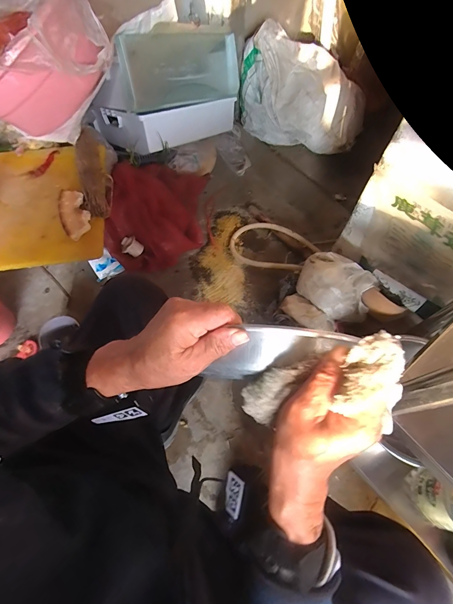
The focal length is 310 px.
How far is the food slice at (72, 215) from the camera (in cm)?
68.3
